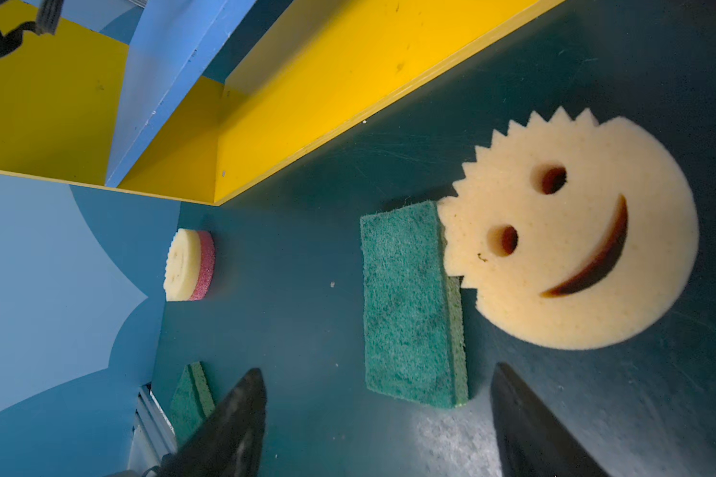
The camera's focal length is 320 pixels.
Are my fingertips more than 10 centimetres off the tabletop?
Yes
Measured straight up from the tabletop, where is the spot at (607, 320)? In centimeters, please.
4 centimetres
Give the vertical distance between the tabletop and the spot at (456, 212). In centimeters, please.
4 centimetres
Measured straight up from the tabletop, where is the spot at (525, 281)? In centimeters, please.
4 centimetres
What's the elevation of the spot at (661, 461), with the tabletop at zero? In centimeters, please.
0 centimetres
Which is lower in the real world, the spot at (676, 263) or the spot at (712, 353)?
The spot at (712, 353)
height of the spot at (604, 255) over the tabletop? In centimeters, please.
3 centimetres
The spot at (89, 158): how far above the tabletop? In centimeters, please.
16 centimetres
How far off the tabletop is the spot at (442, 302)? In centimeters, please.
2 centimetres
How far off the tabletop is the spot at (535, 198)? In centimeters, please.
4 centimetres
